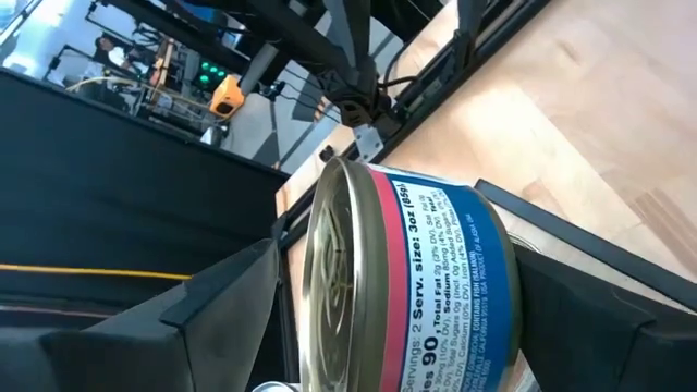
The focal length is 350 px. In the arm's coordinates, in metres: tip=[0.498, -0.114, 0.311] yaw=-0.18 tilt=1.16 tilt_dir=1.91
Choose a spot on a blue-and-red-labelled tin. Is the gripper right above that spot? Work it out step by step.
Blue-and-red-labelled tin: at (410, 320)
Going straight down, the gripper lands at: (655, 363)
Gap right in the image ≈ 0.017 m, after correcting for the viewing angle (in raw pixels, the point is left of the landing spot)
Gap up in the image ≈ -0.023 m, after correcting for the viewing angle (in raw pixels, the point is above the landing spot)
Image right, in the arm's axes = (cos(yaw), sin(yaw)) = (cos(-0.18), sin(-0.18)) = (0.984, -0.179)
Image up, in the arm's axes = (-sin(yaw), cos(yaw)) = (0.179, 0.984)
Move = gap right × image right + gap up × image up = 0.017 × (0.984, -0.179) + (-0.023) × (0.179, 0.984) = (0.013, -0.026) m
New position = tip + move = (0.498, -0.114) + (0.013, -0.026) = (0.511, -0.140) m
Length of the move = √(0.013² + (-0.026)²) = 0.029 m
Lined up (within 0.02 m)? 0.029 ≥ 0.02, so no
